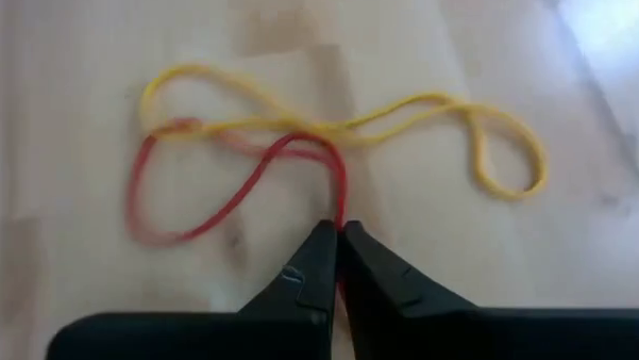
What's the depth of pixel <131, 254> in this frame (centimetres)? About 10.4 centimetres.
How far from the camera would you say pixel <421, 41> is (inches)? Depth: 5.2 inches.
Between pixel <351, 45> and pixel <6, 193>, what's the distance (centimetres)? Roughly 12.6 centimetres.
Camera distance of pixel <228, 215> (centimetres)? I'd say 10.9 centimetres.
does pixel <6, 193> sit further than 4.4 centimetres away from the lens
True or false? True.
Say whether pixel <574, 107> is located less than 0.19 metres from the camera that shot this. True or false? True.
